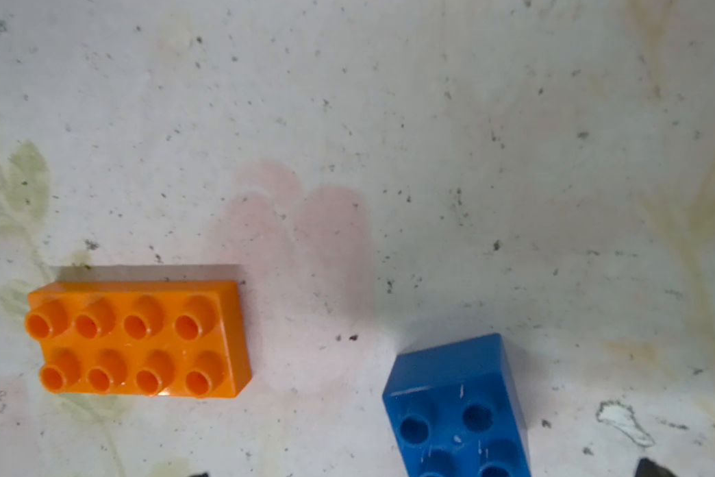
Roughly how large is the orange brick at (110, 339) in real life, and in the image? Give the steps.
True size ≈ 6.5 cm
Edges: (38, 340), (244, 339)
Apparent size = sqrt((244 - 38)^2 + (340 - 339)^2) = 206 px
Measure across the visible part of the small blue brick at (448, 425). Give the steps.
True size ≈ 3.1 cm
Edges: (395, 437), (519, 409)
Apparent size = sqrt((519 - 395)^2 + (437 - 409)^2) = 127 px
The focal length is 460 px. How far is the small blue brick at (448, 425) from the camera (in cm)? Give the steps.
Depth = focal length * true size / apparent size = 460 * 3.1 / 127 = 11.2 cm
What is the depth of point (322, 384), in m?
0.143
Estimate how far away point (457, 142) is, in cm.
11.9
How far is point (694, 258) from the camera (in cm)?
11.7
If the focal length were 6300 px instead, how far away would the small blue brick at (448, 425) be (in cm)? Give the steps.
Depth = focal length * true size / apparent size = 6300 * 3.1 / 127 = 153.8 cm
